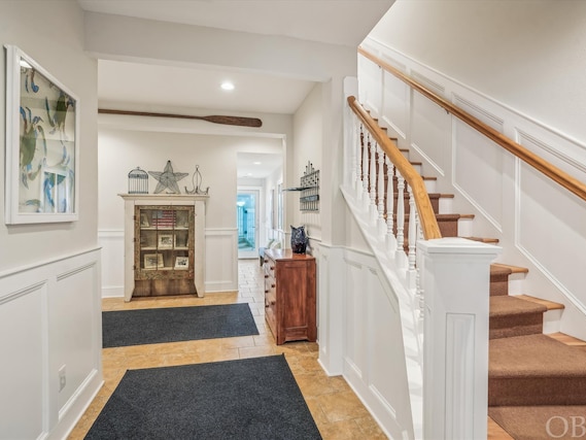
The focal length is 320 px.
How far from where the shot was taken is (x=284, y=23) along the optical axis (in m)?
2.27

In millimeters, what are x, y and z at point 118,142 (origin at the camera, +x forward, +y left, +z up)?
(4781, 2543, 1132)

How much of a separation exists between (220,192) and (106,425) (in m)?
3.57

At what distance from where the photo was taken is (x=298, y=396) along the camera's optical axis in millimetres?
2238

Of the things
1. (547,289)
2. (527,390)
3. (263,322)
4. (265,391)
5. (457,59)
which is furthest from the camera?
(263,322)

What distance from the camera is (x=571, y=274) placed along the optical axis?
182 centimetres

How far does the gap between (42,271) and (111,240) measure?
3.50 metres

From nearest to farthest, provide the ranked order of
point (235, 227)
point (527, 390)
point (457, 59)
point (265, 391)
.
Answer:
point (527, 390) → point (265, 391) → point (457, 59) → point (235, 227)

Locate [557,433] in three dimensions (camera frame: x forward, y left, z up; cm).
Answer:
(128, -110, -88)

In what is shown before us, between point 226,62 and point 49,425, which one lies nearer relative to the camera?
point 49,425

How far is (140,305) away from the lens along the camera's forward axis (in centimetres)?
441

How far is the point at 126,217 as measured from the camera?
14.9ft

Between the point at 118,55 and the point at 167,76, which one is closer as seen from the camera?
the point at 118,55

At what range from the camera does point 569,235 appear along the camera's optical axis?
182cm

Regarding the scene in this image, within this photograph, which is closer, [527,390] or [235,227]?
[527,390]

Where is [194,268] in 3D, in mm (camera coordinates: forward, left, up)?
(4778, 1454, -716)

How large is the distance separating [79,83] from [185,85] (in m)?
1.40

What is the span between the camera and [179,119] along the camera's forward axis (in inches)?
162

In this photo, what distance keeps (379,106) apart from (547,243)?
246 centimetres

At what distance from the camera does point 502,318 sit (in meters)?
1.77

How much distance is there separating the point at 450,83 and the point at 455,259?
2552 millimetres

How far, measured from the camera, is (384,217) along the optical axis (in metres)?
2.16

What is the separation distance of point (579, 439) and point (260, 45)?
113 inches
